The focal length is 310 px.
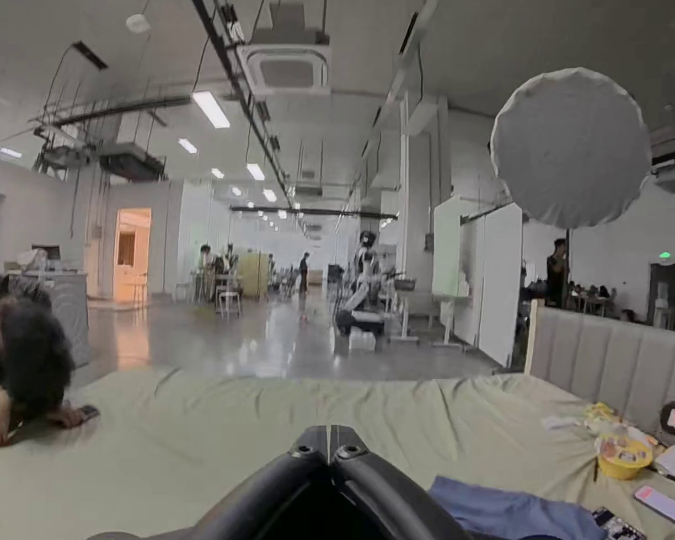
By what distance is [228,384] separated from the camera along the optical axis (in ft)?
3.69

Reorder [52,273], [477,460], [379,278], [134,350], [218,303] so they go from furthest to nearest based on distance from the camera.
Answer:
[218,303]
[379,278]
[134,350]
[52,273]
[477,460]

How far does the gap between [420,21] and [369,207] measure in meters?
4.83

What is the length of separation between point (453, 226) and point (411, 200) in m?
2.13

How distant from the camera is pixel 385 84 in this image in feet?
19.11

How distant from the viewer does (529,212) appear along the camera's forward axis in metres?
1.44

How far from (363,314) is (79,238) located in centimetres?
649.2

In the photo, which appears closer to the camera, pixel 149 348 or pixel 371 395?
pixel 371 395

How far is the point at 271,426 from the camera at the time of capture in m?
0.83

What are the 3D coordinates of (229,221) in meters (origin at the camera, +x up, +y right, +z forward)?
(1.235, -2.672, 7.487)

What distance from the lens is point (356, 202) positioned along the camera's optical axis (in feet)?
25.87

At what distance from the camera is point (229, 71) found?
3.58m

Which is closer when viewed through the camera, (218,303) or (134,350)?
(134,350)

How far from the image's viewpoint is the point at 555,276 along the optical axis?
157.04 inches

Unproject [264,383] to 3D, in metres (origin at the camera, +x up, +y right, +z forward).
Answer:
(-0.451, -0.288, 1.173)

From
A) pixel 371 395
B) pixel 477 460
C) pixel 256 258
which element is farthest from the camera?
pixel 256 258

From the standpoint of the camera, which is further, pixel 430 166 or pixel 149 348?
pixel 430 166

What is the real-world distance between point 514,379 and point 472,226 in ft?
10.69

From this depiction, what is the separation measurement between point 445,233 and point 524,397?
12.537 ft

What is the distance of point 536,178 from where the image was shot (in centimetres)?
131.9

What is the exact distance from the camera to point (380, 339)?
166.01 inches

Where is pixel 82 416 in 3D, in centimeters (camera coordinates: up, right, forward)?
(-42.0, -75.0, 65.2)

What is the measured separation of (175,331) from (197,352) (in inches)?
43.46
